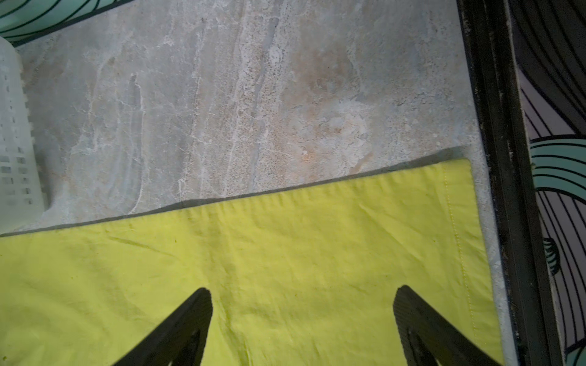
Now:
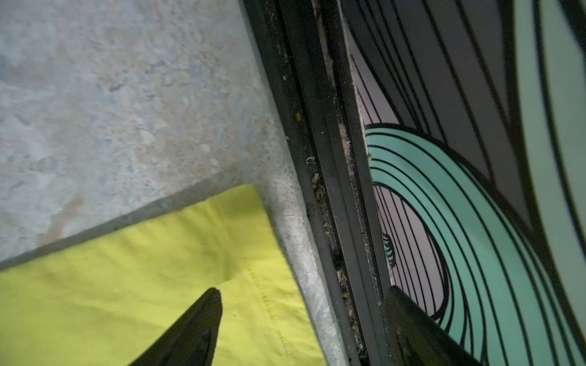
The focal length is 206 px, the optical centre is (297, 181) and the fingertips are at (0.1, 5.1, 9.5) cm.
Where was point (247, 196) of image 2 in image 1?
[463, 163]
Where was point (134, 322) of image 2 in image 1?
[378, 226]
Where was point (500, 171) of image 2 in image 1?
out of view
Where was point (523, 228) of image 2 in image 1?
out of view
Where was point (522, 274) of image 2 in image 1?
out of view
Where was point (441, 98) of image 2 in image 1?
out of view
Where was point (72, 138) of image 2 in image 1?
[376, 125]
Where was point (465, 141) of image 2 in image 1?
out of view
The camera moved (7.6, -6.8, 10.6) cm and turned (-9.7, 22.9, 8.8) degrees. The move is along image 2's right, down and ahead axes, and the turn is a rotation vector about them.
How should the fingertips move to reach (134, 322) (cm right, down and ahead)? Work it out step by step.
Same point in image 1: (378, 226)
Lens distortion: small
Corrected for the turn = (378, 226) rotated by (9.7, -22.9, -8.8) degrees = (294, 183)
Parallax in x = 294 - 134 = 160 px
Pixels from centre = 294 - 297 = -3 px
Depth = (focal length * move right - pixels from centre * move ahead) / parallax = (206 * 7.6 - (-3) * 10.6) / 160 = (1565.6 - (-31.8)) / 160 = 1597.4 / 160 = 10.0 cm
Right of the camera ≈ -8.0 cm
Down from the camera ≈ 6.5 cm
From the fingertips = (right, down, depth) - fingertips = (-8.0, 6.5, 10.0) - (0.1, 5.1, 9.5) = (-8.1, 1.4, 0.5) cm
Would the fingertips close on that exact spot? no
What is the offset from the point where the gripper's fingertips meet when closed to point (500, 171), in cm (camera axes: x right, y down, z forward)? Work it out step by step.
Same point in image 1: out of view, so can't triangulate
Depth ≈ 8.4 cm
Right of the camera = (x - centre x) * depth / focal length = (500 - 297) * 8.4 / 206 = 8.3 cm
Down from the camera = (y - centre y) * depth / focal length = (171 - 181) * 8.4 / 206 = -0.4 cm
From the fingertips = (right, down, depth) - fingertips = (8.3, -0.4, 8.4) - (0.1, 5.1, 9.5) = (8.2, -5.5, -1.1) cm
Would the fingertips close on that exact spot? no
